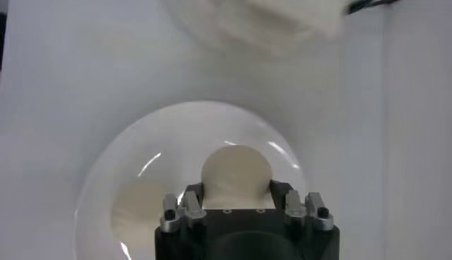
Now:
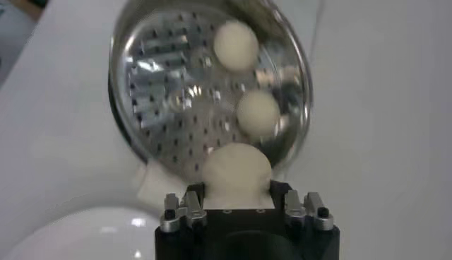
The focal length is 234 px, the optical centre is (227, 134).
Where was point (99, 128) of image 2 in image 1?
[146, 14]
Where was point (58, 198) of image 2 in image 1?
[125, 108]
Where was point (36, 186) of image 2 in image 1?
[95, 97]
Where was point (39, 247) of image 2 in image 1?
[124, 164]
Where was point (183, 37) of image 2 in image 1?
out of view
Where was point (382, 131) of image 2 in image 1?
out of view
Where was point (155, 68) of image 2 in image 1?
out of view
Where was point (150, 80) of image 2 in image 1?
out of view
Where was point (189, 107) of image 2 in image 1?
out of view
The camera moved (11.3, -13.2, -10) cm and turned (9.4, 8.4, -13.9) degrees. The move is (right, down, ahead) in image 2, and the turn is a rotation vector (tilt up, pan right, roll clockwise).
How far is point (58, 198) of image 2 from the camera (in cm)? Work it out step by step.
In image 1: (125, 108)
Lens distortion: small
Corrected for the turn = (125, 108) rotated by (-9.4, -8.4, 13.9) degrees = (89, 116)
Disparity in y = 116 - 198 = -82 px
Pixels from centre = 116 - 134 = -18 px
Depth = (focal length · move down - pixels from centre · move ahead) / disparity = (234 · (-13.2) - (-18) · (-10)) / (-82) = (-3088.8 - 180) / (-82) = -3268.8 / (-82) = 39.9 cm
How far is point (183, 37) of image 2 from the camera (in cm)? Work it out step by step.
In image 1: out of view, so can't triangulate
Estimated depth ≈ 36.2 cm
